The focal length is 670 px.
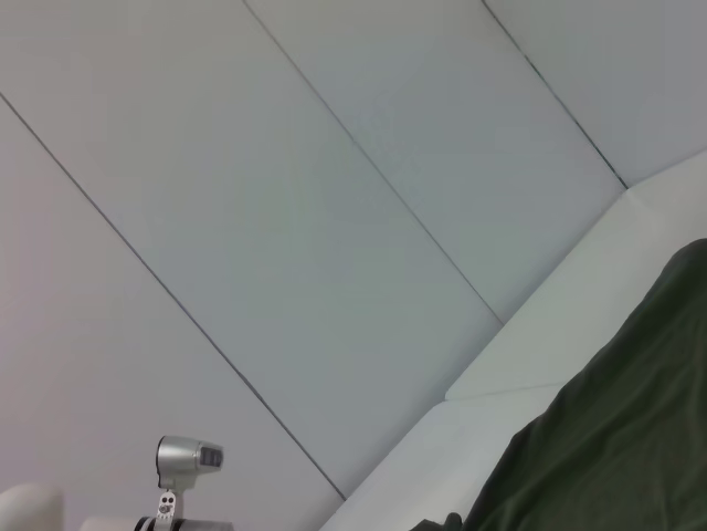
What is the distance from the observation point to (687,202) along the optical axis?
95.7cm

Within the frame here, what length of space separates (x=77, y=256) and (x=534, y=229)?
0.74m

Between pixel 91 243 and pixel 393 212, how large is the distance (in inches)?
18.08

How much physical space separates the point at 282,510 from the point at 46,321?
397 mm

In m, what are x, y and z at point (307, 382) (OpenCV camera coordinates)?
(-0.076, 0.164, 0.974)

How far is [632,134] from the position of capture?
1191 millimetres

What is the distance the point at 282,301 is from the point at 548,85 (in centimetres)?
65.7

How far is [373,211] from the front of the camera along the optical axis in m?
1.08

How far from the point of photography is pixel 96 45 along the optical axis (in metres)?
0.95

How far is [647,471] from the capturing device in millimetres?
498

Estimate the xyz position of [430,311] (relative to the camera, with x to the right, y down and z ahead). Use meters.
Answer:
(0.113, 0.068, 1.078)

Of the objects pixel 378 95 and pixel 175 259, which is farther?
pixel 378 95

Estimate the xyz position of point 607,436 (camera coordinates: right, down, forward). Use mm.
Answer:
(210, 142, 575)

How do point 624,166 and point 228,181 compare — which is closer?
point 228,181

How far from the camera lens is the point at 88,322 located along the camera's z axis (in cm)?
88.0

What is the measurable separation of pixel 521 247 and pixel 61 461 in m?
0.78

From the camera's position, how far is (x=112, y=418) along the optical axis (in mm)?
867

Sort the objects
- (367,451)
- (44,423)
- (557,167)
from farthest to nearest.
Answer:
(557,167), (367,451), (44,423)

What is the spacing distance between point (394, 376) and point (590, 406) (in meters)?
0.42

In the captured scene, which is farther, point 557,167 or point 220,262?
point 557,167

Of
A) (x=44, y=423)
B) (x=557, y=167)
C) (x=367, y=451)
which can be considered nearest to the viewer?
(x=44, y=423)

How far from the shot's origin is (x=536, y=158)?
1216mm

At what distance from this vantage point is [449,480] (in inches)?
29.36
